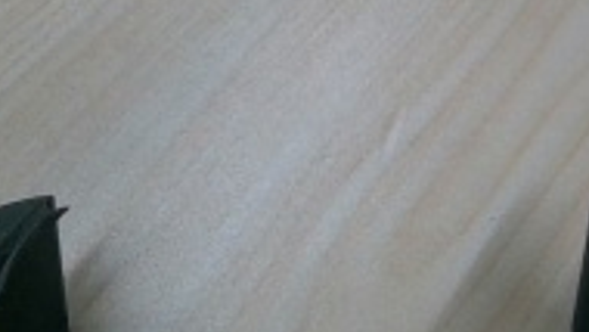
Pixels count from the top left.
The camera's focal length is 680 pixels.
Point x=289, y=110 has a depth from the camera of 12.2 cm.
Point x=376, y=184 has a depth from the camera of 11.6 cm.
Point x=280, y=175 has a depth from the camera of 11.6 cm.
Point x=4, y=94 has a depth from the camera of 12.1 cm.
